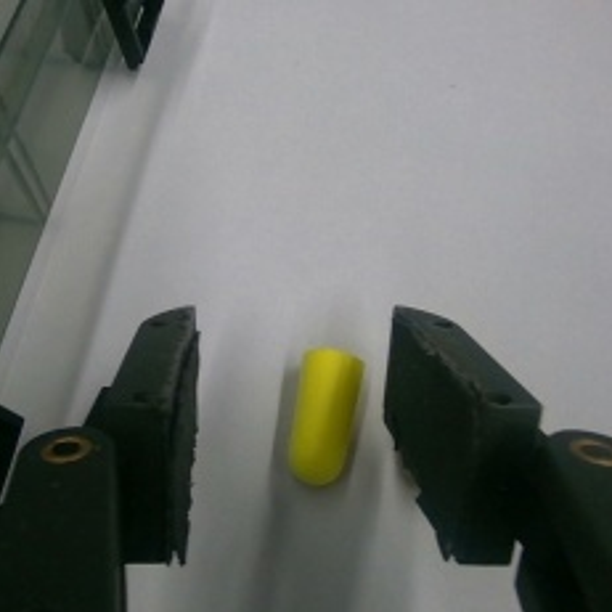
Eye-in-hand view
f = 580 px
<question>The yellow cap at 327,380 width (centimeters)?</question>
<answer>1.1 cm</answer>
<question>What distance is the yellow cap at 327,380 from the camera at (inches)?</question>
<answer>4.4 in</answer>
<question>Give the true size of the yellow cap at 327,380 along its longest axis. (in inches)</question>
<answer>1.0 in</answer>
